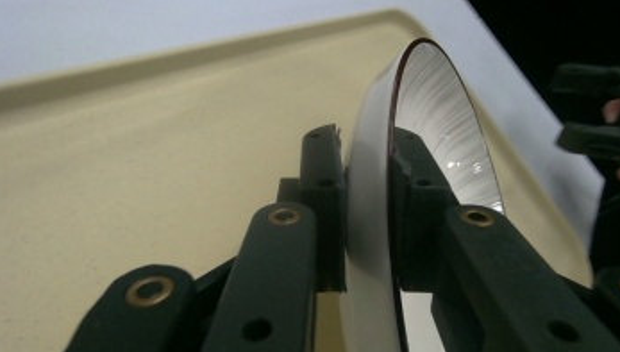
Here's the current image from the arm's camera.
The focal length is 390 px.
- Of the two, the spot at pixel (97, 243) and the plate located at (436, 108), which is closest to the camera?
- The spot at pixel (97, 243).
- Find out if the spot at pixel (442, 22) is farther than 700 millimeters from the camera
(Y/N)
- N.
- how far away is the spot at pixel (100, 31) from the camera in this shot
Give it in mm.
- 171 millimeters.
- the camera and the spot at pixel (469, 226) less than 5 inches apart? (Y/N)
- Y.
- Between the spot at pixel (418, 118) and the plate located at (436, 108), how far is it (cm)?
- 1.3 centimeters.
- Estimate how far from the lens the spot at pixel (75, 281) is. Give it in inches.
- 5.0 inches.
